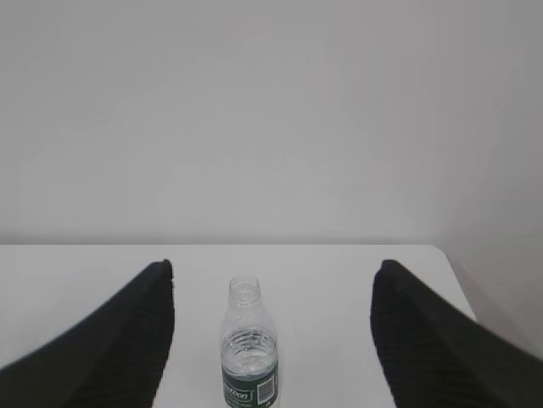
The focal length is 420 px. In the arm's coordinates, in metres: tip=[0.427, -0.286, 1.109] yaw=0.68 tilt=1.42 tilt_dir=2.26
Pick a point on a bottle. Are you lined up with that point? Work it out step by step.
Bottle: pixel (248, 348)
Spot straight below the gripper: below the image
Offset right in the image: about -0.026 m
Offset up in the image: about 0.175 m
Image right, in the arm's axes = (cos(yaw), sin(yaw)) = (cos(0.68), sin(0.68)) = (0.778, 0.629)
Image up, in the arm's axes = (-sin(yaw), cos(yaw)) = (-0.629, 0.778)
Move = offset right * image right + offset up * image up = -0.026 * (0.778, 0.629) + 0.175 * (-0.629, 0.778) = (-0.130, 0.120) m
Goal = tip + move = (0.427, -0.286) + (-0.130, 0.120) = (0.297, -0.166) m
Distance to move = sqrt((-0.130)^2 + 0.120^2) = 0.177 m
Lined up (within 0.02 m)? 0.177 >= 0.02, so no
